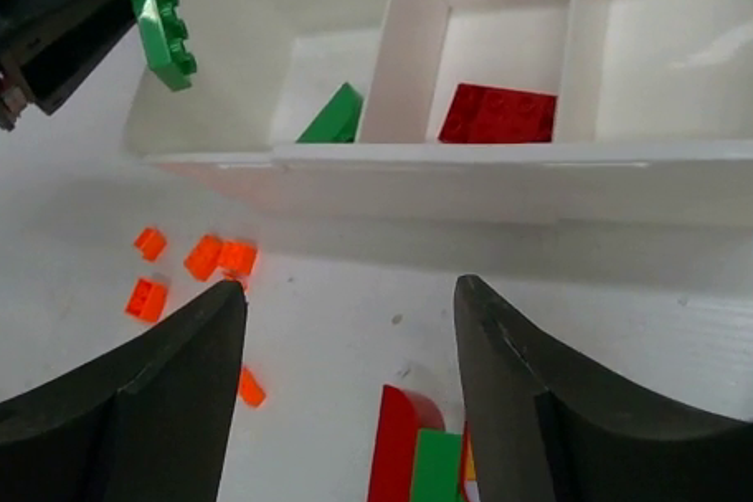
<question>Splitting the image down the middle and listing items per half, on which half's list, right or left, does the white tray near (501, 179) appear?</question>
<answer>right</answer>
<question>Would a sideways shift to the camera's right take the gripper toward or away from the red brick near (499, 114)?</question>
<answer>toward</answer>
